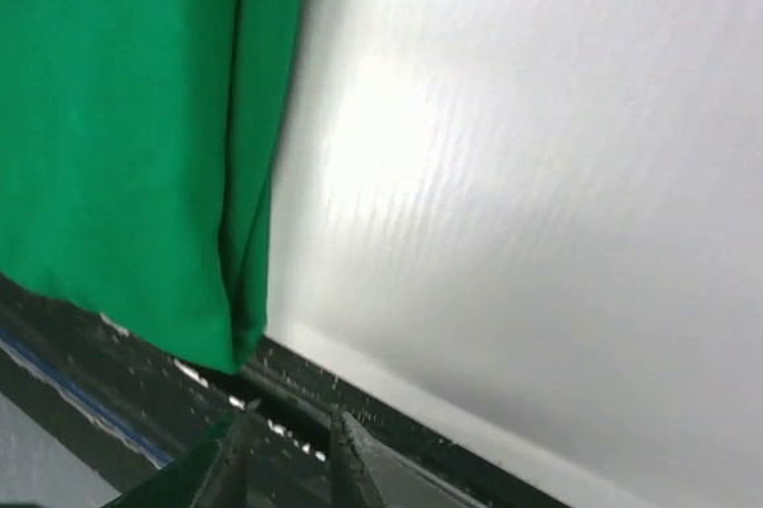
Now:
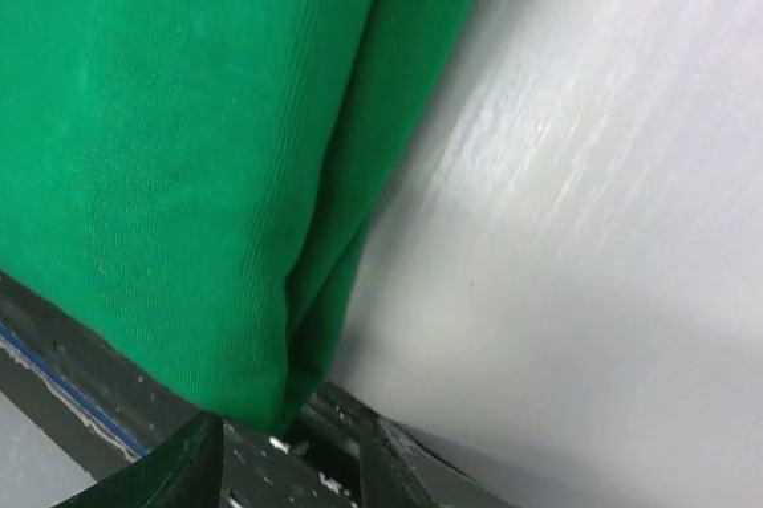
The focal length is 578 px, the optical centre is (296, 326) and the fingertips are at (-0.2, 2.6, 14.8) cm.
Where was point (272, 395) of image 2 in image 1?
[218, 336]
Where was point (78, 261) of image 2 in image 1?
[77, 244]
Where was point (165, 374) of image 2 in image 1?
[141, 324]
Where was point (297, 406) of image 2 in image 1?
[245, 355]
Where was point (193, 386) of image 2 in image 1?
[159, 327]
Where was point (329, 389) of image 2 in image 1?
[277, 356]
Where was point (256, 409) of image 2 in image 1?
[206, 348]
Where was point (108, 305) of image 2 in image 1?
[99, 275]
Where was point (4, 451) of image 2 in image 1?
[27, 472]
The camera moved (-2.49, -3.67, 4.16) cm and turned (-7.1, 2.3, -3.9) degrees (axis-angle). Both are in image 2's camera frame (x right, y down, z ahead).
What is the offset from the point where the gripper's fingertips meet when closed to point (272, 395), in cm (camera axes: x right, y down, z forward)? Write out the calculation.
In image 1: (218, 336)
Lens distortion: small
Corrected for the turn = (218, 336) rotated by (7.1, -2.3, 3.9) degrees = (196, 258)
Disparity in y = 258 - 395 = -137 px
Pixels from centre = 258 - 326 = -68 px
Depth = (focal length * move down - pixels from centre * move ahead) / disparity = (578 * (-3.67) - (-68) * 4.16) / (-137) = (-2121.26 - (-282.88)) / (-137) = -1838.38 / (-137) = 13.4 cm
Right of the camera = (x - centre x) * depth / focal length = (272 - 296) * 13.4 / 578 = -0.6 cm
Down from the camera = (y - centre y) * depth / focal length = (395 - 326) * 13.4 / 578 = 1.6 cm
Offset = (right, down, depth) - fingertips = (-0.6, 1.6, 13.4) - (-0.2, 2.6, 14.8) = (-0.4, -1.0, -1.4) cm
Between the fingers? maybe
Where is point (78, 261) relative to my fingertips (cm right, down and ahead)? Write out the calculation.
In image 1: (77, 244)
Lens distortion: small
Corrected for the turn = (77, 244) rotated by (7.1, -2.3, 3.9) degrees = (52, 151)
Disparity in y = 151 - 261 = -110 px
Pixels from centre = 151 - 326 = -175 px
Depth = (focal length * move down - pixels from centre * move ahead) / disparity = (578 * (-3.67) - (-175) * 4.16) / (-110) = (-2121.26 - (-728)) / (-110) = -1393.26 / (-110) = 12.7 cm
Right of the camera = (x - centre x) * depth / focal length = (78 - 296) * 12.7 / 578 = -4.8 cm
Down from the camera = (y - centre y) * depth / focal length = (261 - 326) * 12.7 / 578 = -1.4 cm
Offset = (right, down, depth) - fingertips = (-4.8, -1.4, 12.7) - (-0.2, 2.6, 14.8) = (-4.6, -4.0, -2.1) cm
Between the fingers? no
